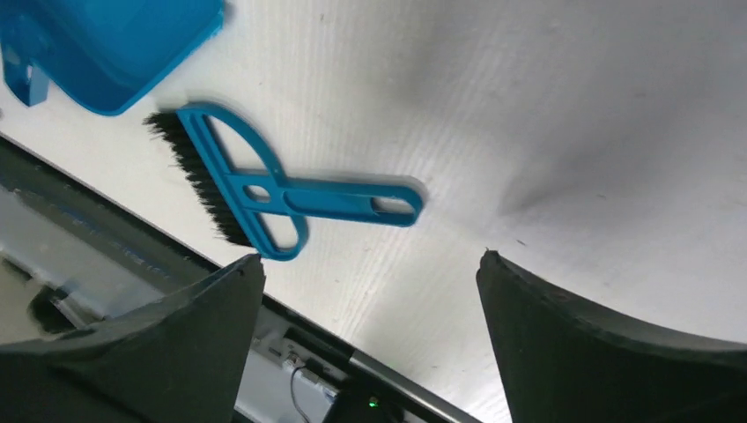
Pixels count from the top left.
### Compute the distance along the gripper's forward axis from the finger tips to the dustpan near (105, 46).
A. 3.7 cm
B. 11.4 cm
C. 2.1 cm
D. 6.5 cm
B

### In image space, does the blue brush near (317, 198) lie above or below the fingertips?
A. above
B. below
A

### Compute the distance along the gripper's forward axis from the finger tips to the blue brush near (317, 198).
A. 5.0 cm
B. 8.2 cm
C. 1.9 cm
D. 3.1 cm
A

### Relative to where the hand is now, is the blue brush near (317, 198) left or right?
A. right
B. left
B

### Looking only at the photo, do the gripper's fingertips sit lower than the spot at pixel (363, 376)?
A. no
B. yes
A

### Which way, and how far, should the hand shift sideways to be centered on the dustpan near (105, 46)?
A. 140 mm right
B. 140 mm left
B

